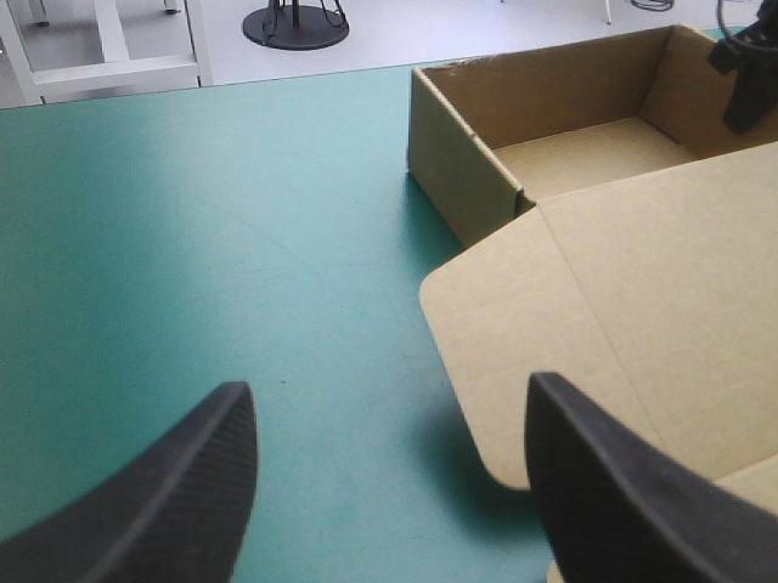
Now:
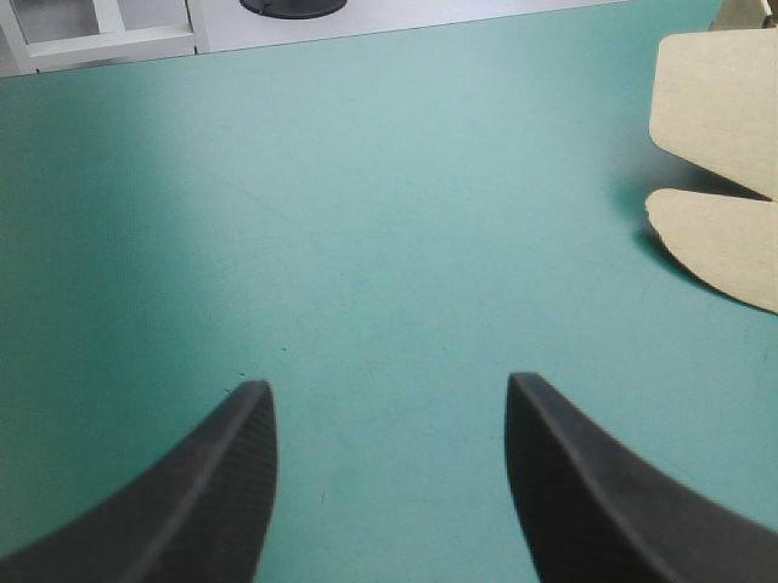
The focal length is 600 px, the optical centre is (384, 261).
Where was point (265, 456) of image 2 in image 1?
on the gripper
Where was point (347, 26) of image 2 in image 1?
[349, 58]
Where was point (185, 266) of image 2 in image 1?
[186, 297]
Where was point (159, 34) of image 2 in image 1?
[163, 64]
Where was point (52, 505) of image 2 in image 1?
hidden
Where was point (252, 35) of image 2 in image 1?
[254, 66]
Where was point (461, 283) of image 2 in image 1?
hidden
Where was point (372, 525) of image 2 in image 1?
[370, 563]
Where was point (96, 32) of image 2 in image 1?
[102, 61]
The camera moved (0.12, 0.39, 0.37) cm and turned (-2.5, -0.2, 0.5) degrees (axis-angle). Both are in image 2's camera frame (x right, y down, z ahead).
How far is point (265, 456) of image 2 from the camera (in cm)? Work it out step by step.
In image 1: it moves with the camera, so can't triangulate
Depth ≈ 11.0 cm
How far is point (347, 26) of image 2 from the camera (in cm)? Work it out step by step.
In image 1: (349, 58)
Lens distortion: small
Corrected for the turn = (349, 58) rotated by (2.5, 0.2, -0.5) degrees = (349, 29)
Shift in y = 29 - 26 = 3 px, too small to triangulate
Depth ≈ 284.2 cm
